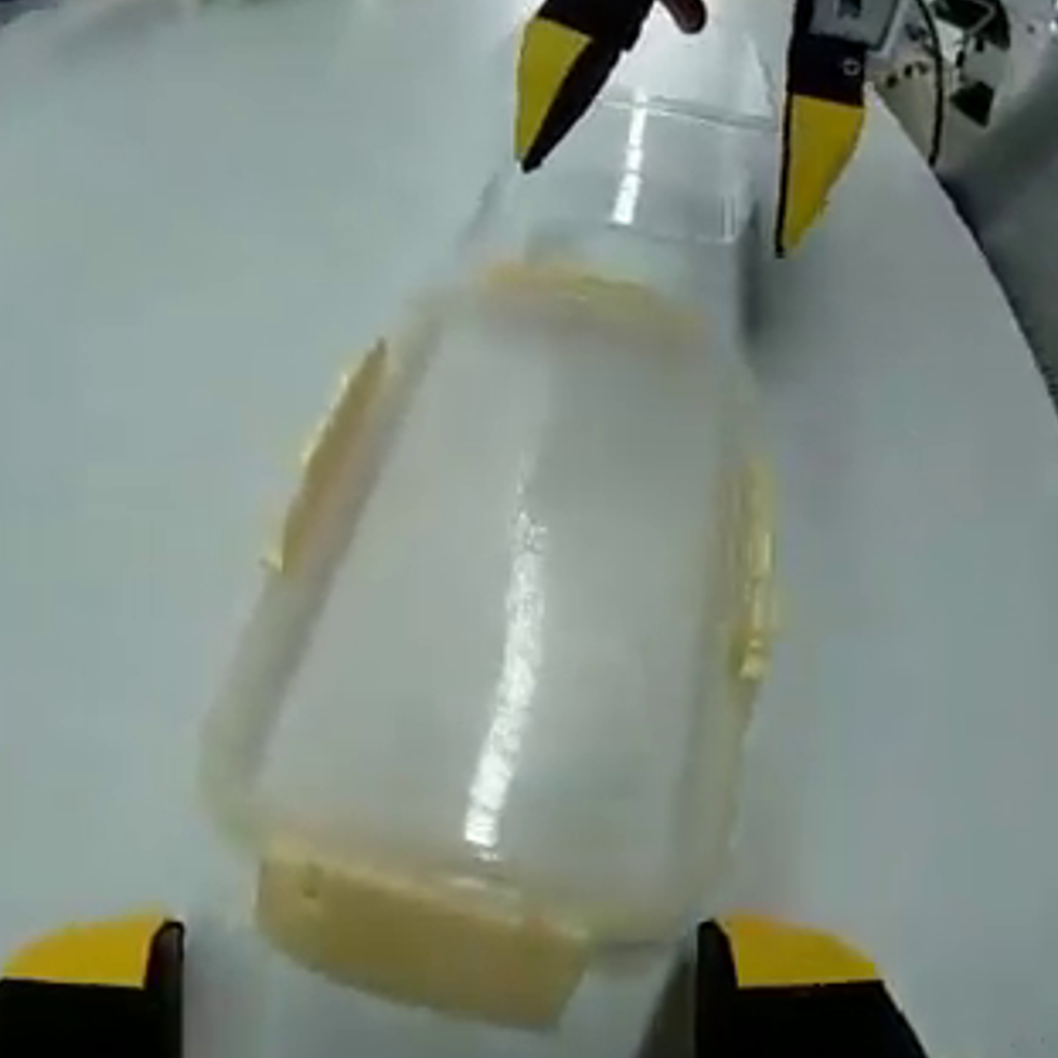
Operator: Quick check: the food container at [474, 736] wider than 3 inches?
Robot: Yes
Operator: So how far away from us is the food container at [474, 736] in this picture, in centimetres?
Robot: About 15.2 centimetres
